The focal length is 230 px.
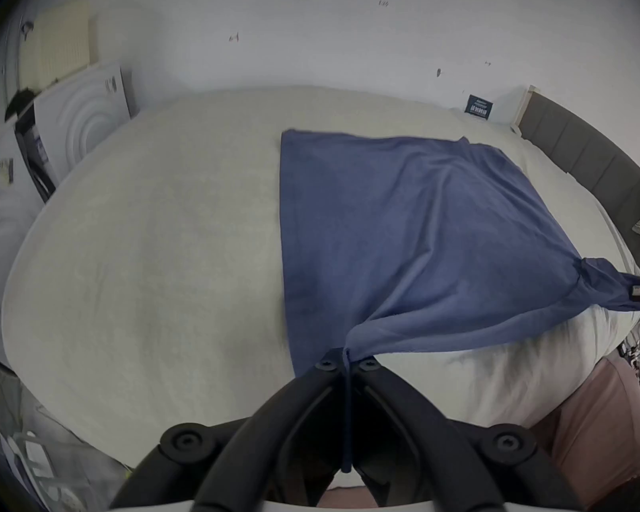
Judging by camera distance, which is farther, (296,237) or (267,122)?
(267,122)

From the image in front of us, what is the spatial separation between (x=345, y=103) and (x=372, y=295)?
0.685m

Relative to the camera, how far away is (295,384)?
7.8 centimetres

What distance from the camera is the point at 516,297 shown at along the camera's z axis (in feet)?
0.749

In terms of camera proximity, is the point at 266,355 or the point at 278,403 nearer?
the point at 278,403

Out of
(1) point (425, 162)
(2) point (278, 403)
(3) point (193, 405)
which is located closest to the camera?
(2) point (278, 403)

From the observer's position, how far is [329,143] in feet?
1.366

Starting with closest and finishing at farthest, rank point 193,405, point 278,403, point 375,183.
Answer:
point 278,403
point 193,405
point 375,183

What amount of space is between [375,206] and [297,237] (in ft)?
0.409

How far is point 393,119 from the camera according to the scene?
0.562 metres

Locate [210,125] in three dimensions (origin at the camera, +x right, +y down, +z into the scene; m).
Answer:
(-0.290, -0.330, 0.480)

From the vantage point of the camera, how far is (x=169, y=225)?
0.909 feet

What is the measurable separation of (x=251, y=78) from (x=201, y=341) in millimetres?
1126

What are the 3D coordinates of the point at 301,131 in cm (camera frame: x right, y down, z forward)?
(-4.5, -26.8, 44.3)

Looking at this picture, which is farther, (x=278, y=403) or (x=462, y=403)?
(x=462, y=403)

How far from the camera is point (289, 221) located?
0.942 ft

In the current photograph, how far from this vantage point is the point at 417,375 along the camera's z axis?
0.183 meters

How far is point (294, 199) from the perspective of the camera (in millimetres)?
312

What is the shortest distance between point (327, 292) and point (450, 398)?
0.547 feet

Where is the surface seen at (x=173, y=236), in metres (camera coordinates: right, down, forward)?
(-0.197, -0.024, 0.266)

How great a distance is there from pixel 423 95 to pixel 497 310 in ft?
3.713

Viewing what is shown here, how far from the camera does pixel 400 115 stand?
24.04 inches

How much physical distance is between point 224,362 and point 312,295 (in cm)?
10.9
